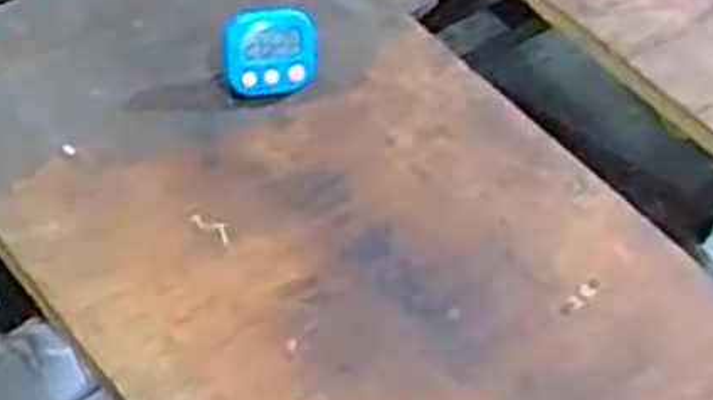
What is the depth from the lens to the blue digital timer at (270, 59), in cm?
86.7
